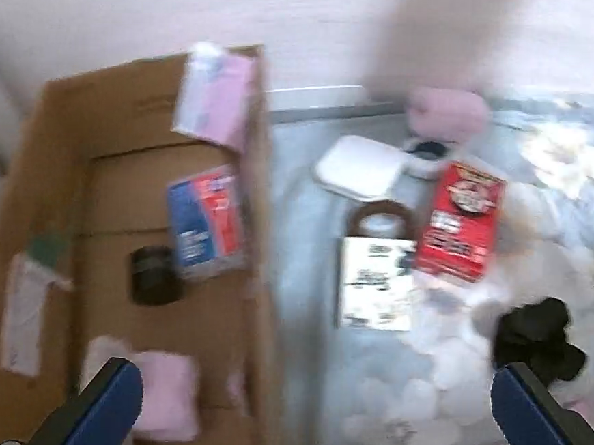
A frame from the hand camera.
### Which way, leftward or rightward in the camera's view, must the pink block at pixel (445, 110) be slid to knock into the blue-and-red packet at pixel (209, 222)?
leftward

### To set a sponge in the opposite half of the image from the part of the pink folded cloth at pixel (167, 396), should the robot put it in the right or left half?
right

